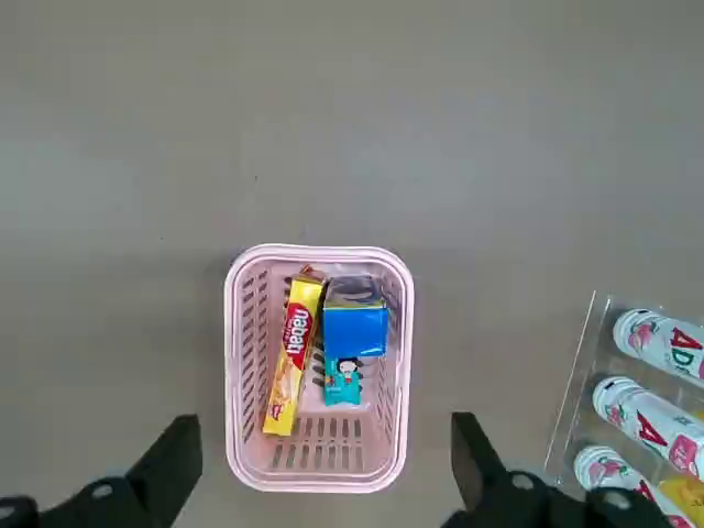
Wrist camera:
**Question:** Is the surface at <584, 42> at less than 1300 mm from the camera? Reply YES or NO.
**Answer:** YES

**Question:** Find the distance between the surface at <557, 385> and the camera.
**Answer:** approximately 626 mm

**Question:** Which one is less deep in the scene, the blue packet at pixel <355, 319> or the surface at <156, 198>?
**Answer:** the blue packet at pixel <355, 319>

**Question:** At what distance from the camera does the surface at <664, 162> appear?
**Answer:** approximately 588 mm

**Question:** Give me the depth of the surface at <156, 205>.
**Answer:** approximately 581 mm

**Question:** Measured from the camera, is the surface at <366, 331> farther than the surface at <265, 407>? Reply YES or NO.
**Answer:** NO

**Question:** Between the blue packet at pixel <355, 319> and the surface at <366, 331>, what's the distance?
**Answer:** approximately 17 mm

